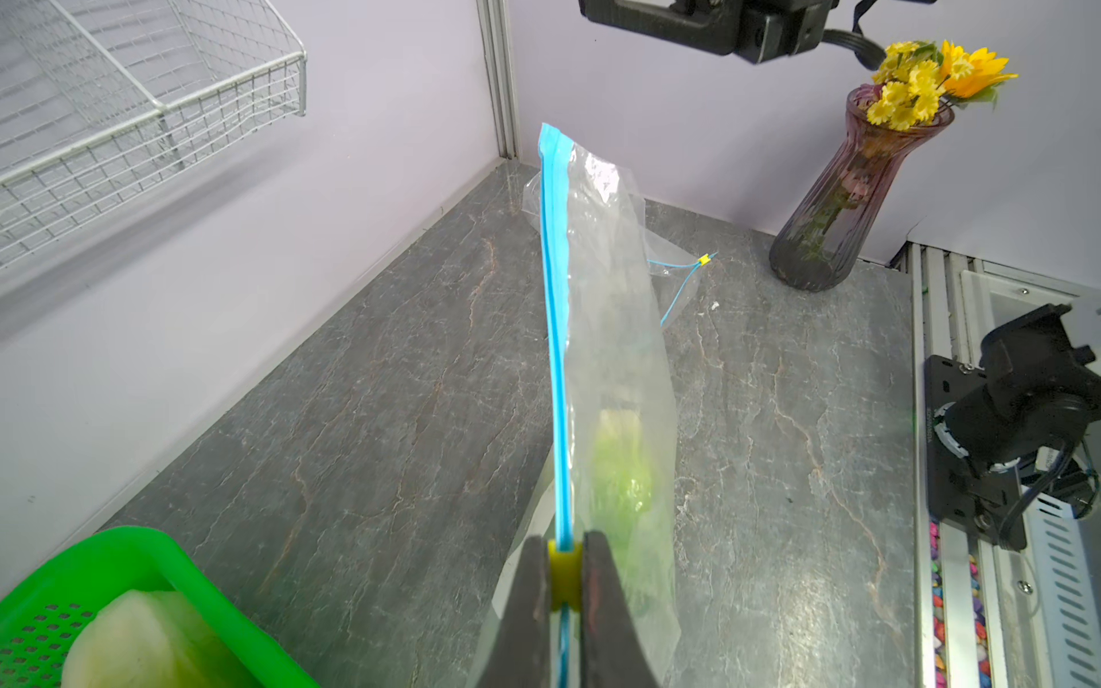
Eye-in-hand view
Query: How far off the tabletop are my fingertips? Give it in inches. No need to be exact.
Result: 12 in
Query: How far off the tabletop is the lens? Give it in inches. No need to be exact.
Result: 16 in
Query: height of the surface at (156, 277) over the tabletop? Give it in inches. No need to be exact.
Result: 5 in
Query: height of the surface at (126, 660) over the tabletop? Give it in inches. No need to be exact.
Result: 3 in
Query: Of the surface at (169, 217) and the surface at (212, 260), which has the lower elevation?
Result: the surface at (212, 260)
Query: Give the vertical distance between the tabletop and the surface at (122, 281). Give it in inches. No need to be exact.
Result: 6 in
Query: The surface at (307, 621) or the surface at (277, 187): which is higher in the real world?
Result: the surface at (277, 187)
